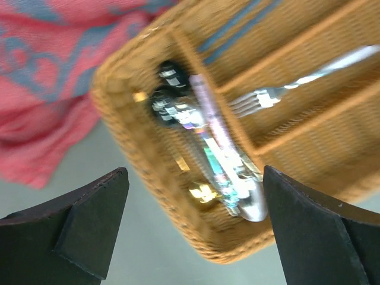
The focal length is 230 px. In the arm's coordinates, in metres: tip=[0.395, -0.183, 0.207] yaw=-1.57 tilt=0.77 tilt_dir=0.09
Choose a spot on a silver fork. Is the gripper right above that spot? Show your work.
Silver fork: pixel (267, 95)
Spot straight below the gripper: (207, 144)
Gap right in the image ≈ 0.079 m
Gap up in the image ≈ 0.064 m
Image right, in the arm's axes = (cos(yaw), sin(yaw)) = (cos(-1.57), sin(-1.57)) = (0.001, -1.000)
Image up, in the arm's axes = (-sin(yaw), cos(yaw)) = (1.000, 0.001)
Move = gap right × image right + gap up × image up = 0.079 × (0.001, -1.000) + 0.064 × (1.000, 0.001) = (0.064, -0.079) m
Goal = tip + move = (0.395, -0.183) + (0.064, -0.079) = (0.459, -0.262) m
Length of the move = √(0.064² + (-0.079)²) = 0.102 m
Lined up (within 0.02 m)? 0.102 ≥ 0.02, so no
